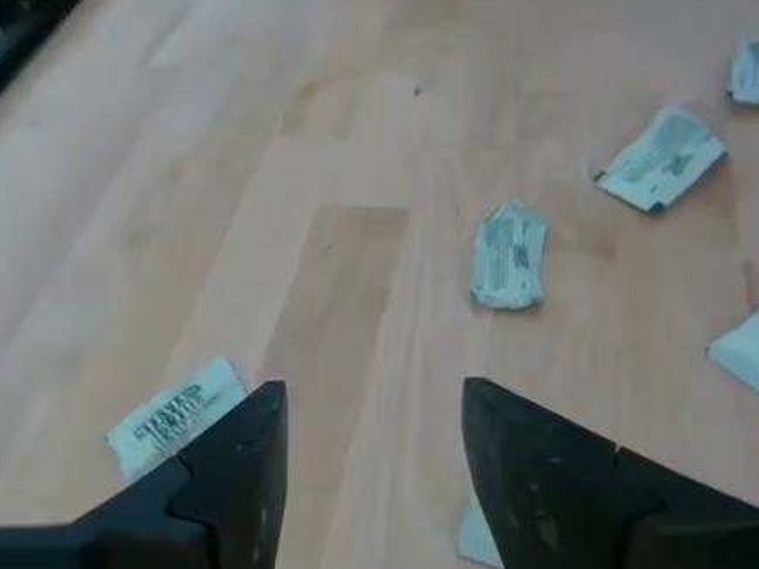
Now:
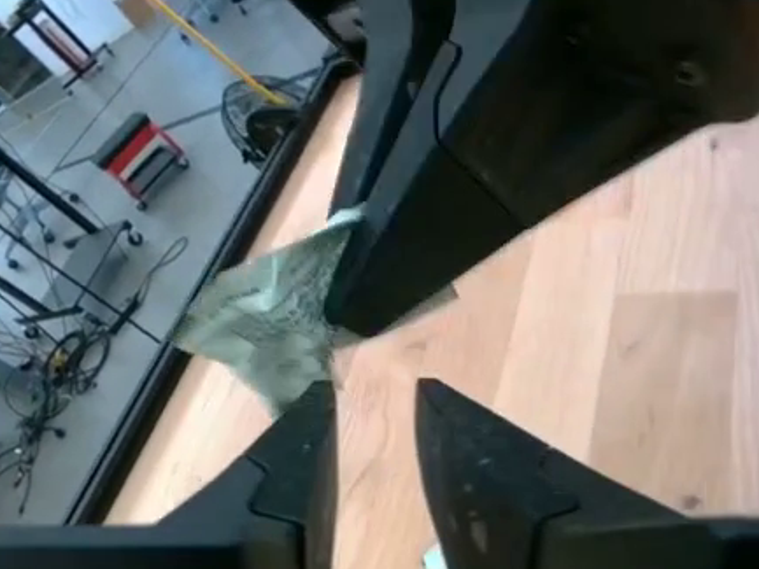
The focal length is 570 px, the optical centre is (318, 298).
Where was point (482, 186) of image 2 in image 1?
moved
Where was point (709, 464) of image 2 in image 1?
[363, 343]
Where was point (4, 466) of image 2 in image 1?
out of view
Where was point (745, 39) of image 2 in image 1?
moved
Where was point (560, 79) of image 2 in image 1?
moved
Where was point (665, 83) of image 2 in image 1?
moved
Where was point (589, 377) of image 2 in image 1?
[287, 273]
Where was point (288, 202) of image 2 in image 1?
[27, 86]
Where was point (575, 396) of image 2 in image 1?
[272, 288]
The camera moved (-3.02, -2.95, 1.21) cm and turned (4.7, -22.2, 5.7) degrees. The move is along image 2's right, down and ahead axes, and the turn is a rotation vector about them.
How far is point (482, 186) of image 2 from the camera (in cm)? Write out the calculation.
In image 1: it moved, so can't triangulate
Depth: about 9.9 cm
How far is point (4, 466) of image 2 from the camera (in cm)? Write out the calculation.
In image 1: out of view, so can't triangulate
Depth: about 234.1 cm
